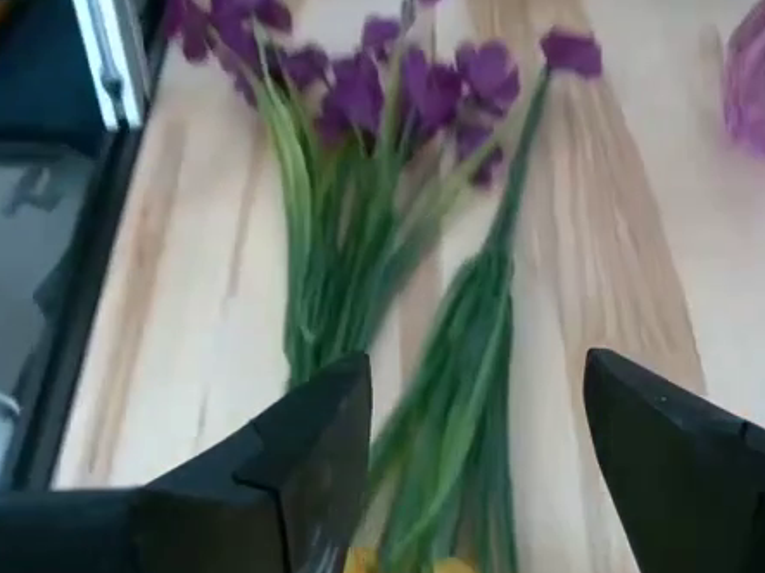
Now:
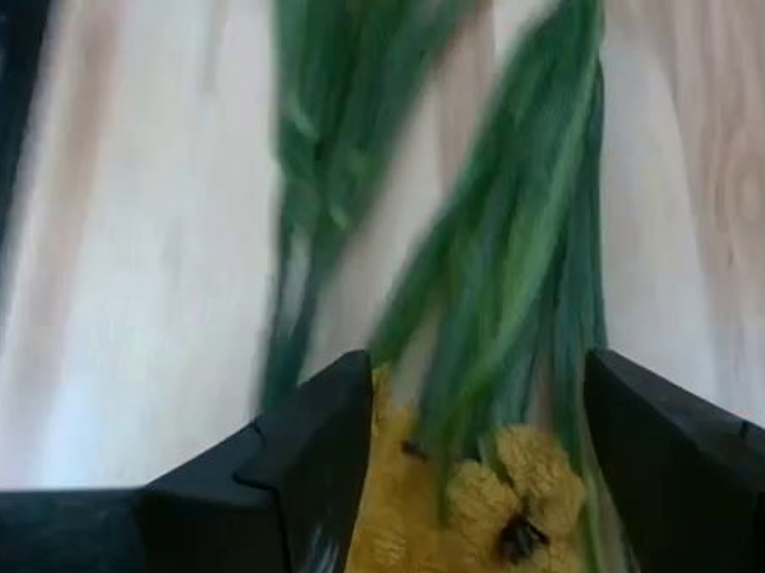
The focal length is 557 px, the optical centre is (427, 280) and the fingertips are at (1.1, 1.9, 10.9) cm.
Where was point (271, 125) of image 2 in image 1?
[282, 327]
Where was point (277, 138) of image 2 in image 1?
[285, 338]
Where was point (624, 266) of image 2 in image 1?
[525, 466]
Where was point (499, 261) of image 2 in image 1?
[440, 446]
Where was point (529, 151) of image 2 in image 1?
[462, 359]
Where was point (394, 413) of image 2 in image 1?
[361, 550]
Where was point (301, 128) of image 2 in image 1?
[304, 333]
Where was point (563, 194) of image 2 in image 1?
[484, 395]
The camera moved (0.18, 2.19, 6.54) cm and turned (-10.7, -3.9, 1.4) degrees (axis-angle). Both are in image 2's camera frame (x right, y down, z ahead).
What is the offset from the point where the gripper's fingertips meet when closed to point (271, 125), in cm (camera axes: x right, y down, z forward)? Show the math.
Match in image 1: (282, 327)
Lens distortion: small
Without the rotation = (282, 327) rotated by (10.7, 3.9, -1.4) degrees = (322, 226)
Parallax in y = 226 - 125 = 101 px
Pixels from centre = 226 - 280 = -54 px
Depth = (focal length · move down - pixels from centre · move ahead) / parallax = (557 · 2.19 - (-54) · 6.54) / 101 = (1219.83 - (-353.16)) / 101 = 1572.99 / 101 = 15.6 cm
Right of the camera = (x - centre x) · depth / focal length = (271 - 427) · 15.6 / 557 = -4.4 cm
Down from the camera = (y - centre y) · depth / focal length = (125 - 280) · 15.6 / 557 = -4.3 cm
From the fingertips = (right, down, depth) - fingertips = (-4.4, -4.3, 15.6) - (1.1, 1.9, 10.9) = (-5.5, -6.2, 4.7) cm
Is that point where the fingertips would close? no
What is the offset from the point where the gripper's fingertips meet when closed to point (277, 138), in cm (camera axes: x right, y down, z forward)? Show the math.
Match in image 1: (285, 338)
Lens distortion: small
Without the rotation = (285, 338) rotated by (10.7, 3.9, -1.4) degrees = (325, 236)
Parallax in y = 236 - 138 = 98 px
Pixels from centre = 236 - 280 = -44 px
Depth = (focal length · move down - pixels from centre · move ahead) / parallax = (557 · 2.19 - (-44) · 6.54) / 98 = (1219.83 - (-287.76)) / 98 = 1507.59 / 98 = 15.4 cm
Right of the camera = (x - centre x) · depth / focal length = (277 - 427) · 15.4 / 557 = -4.1 cm
Down from the camera = (y - centre y) · depth / focal length = (138 - 280) · 15.4 / 557 = -3.9 cm
From the fingertips = (right, down, depth) - fingertips = (-4.1, -3.9, 15.4) - (1.1, 1.9, 10.9) = (-5.2, -5.8, 4.5) cm
Is that point where the fingertips would close? no
